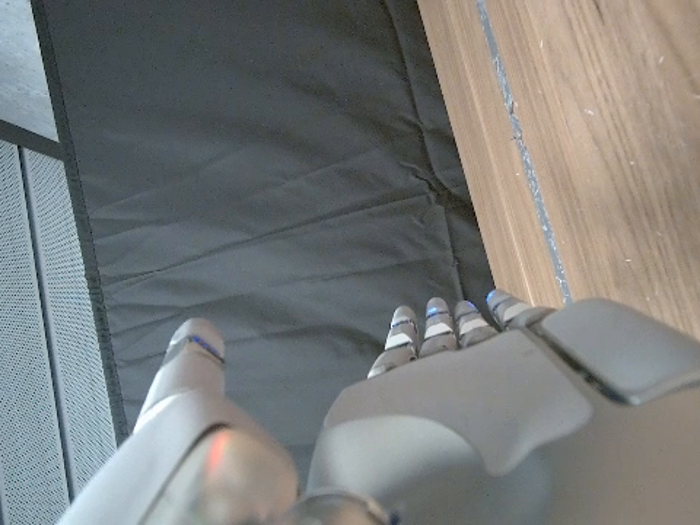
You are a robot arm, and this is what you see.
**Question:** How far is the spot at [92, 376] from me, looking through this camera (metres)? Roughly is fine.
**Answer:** 1.43 metres

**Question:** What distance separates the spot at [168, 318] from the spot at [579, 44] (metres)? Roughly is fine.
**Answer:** 0.78 metres

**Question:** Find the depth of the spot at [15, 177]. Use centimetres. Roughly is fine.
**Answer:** 137 centimetres

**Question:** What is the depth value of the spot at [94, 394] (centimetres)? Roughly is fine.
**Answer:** 142 centimetres

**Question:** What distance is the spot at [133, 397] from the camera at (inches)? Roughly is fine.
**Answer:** 29 inches

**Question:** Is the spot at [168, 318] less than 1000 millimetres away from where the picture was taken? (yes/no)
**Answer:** yes

